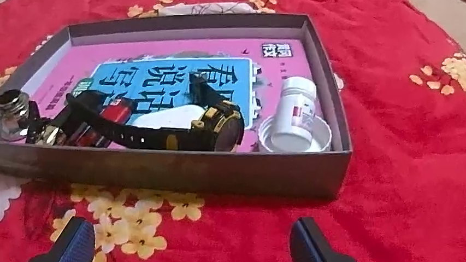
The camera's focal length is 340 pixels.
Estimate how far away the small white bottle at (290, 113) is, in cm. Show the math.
Actual size ≈ 2.6 cm
Edges: (275, 112), (314, 116)
Size in the image = √((314 − 275)² + (116 − 112)²) = 39 px
Distance = focal length × actual size / size in the image = 340 × 2.6 / 39 = 22.7 cm
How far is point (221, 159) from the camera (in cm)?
19.6
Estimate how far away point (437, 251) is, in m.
0.15
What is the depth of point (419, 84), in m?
0.28
